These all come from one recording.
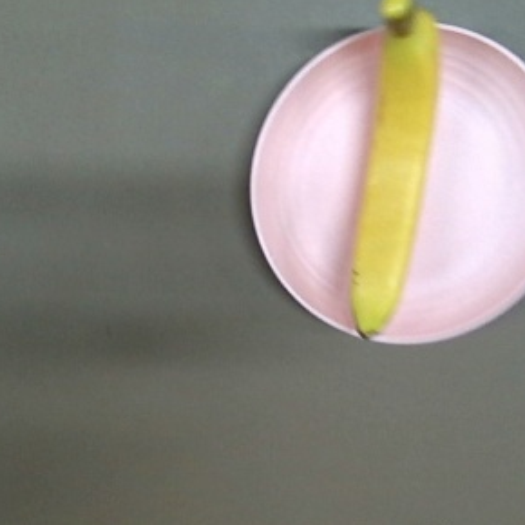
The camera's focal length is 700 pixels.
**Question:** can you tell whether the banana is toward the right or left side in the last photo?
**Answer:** right

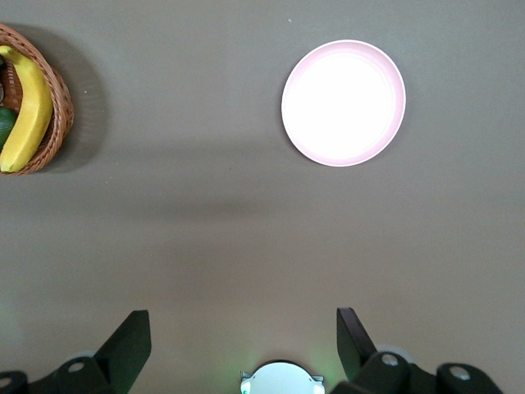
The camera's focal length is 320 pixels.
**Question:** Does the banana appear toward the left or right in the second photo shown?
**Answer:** left

